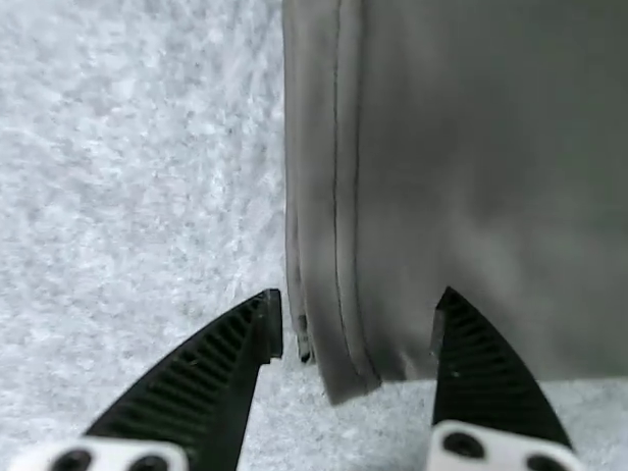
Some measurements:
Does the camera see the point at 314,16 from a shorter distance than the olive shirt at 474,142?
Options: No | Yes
Yes
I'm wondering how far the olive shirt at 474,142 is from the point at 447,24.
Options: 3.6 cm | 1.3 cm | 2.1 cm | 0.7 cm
3.6 cm
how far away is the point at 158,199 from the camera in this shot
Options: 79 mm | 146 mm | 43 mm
146 mm
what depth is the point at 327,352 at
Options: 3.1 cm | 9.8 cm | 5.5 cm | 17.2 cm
17.2 cm
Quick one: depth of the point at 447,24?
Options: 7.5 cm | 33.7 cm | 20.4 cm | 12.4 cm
12.4 cm
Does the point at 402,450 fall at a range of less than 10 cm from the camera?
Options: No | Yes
No
